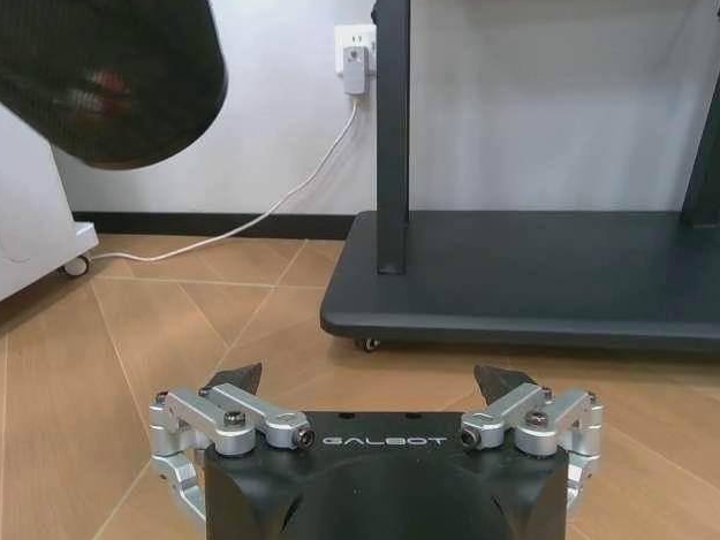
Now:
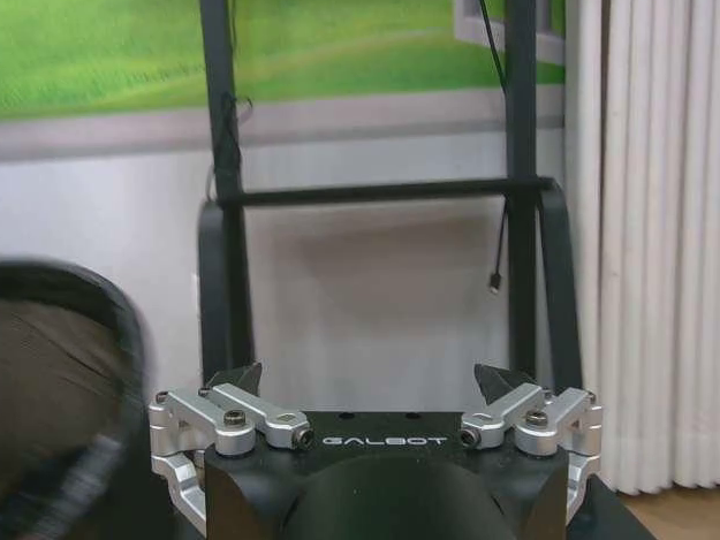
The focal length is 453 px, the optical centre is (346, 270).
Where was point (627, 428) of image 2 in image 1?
out of view
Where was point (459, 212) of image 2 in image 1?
out of view
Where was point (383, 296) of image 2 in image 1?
[553, 52]
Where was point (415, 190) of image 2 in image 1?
out of view
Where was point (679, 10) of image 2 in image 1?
out of view
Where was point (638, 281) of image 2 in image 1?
out of view
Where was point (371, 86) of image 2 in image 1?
out of view
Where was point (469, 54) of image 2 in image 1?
out of view
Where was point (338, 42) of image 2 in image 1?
out of view
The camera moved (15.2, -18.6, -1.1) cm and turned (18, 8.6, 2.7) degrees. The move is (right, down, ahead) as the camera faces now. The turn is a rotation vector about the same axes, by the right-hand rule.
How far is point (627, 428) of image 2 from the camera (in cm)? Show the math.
In image 1: out of view, so can't triangulate
Depth ≈ 79.6 cm
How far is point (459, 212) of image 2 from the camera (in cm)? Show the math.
In image 1: out of view, so can't triangulate
Depth ≈ 91.8 cm
